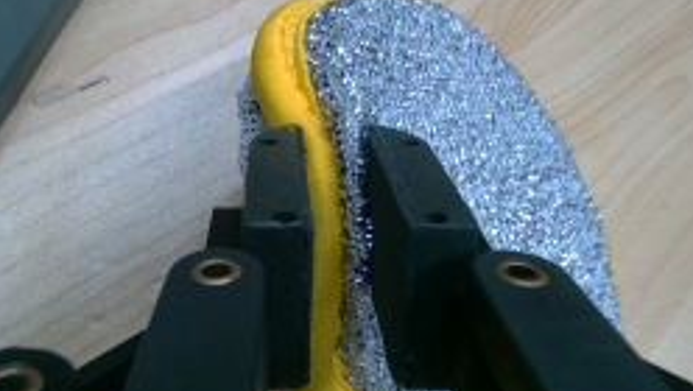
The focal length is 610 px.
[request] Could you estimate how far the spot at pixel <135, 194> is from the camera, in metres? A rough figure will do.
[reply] 0.15 metres
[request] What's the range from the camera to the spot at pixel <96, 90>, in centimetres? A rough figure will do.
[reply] 16 centimetres
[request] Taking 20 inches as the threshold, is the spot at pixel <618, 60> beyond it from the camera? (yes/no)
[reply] no
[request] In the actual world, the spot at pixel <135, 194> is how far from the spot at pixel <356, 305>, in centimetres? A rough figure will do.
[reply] 8 centimetres
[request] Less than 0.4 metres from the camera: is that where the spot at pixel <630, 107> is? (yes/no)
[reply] yes
